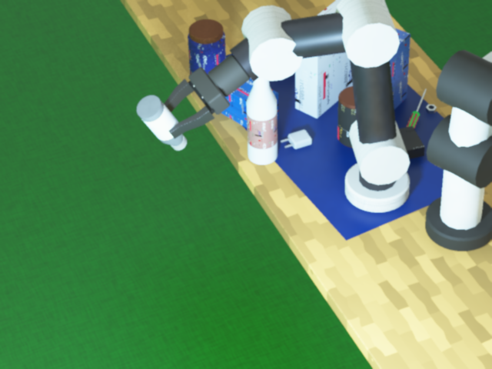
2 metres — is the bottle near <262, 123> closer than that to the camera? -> no
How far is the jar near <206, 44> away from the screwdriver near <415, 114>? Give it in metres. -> 0.46 metres
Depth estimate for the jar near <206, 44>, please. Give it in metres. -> 3.16 metres
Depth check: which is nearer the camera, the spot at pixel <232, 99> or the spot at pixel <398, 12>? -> the spot at pixel <232, 99>
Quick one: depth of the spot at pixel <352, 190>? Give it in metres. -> 2.95 metres
